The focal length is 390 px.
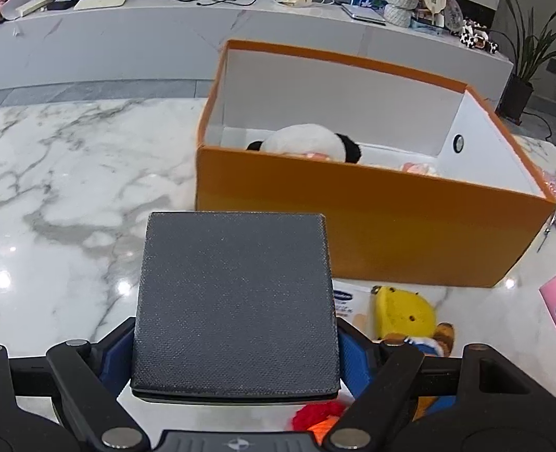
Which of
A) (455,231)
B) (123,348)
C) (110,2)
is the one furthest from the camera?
(110,2)

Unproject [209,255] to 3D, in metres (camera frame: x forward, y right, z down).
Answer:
(0.130, -0.023, 0.010)

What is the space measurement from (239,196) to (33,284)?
18.8cm

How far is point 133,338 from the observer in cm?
11.4

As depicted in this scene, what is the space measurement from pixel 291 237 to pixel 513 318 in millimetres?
306

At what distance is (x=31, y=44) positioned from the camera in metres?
1.158

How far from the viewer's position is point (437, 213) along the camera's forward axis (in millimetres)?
271

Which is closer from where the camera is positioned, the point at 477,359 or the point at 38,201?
the point at 477,359

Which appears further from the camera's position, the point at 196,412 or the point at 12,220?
the point at 12,220

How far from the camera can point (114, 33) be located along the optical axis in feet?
3.971

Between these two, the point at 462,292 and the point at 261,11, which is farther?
the point at 261,11

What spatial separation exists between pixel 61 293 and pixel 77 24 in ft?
4.294

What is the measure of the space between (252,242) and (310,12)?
143.6 cm

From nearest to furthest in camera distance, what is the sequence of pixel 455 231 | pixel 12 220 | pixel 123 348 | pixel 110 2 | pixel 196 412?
pixel 123 348 → pixel 196 412 → pixel 455 231 → pixel 12 220 → pixel 110 2

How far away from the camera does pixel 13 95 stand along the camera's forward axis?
1229 millimetres

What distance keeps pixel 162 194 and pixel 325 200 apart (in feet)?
0.589

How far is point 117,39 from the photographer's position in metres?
1.232

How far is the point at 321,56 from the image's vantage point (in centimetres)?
39.4

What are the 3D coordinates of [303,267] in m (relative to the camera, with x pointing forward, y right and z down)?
(0.131, 0.009, 0.014)

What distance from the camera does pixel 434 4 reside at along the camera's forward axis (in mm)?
1397

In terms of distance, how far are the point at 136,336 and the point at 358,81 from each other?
1.265 feet

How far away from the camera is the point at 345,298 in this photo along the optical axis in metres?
0.301

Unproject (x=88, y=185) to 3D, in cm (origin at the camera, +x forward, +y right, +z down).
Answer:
(36.2, -19.2, -4.2)
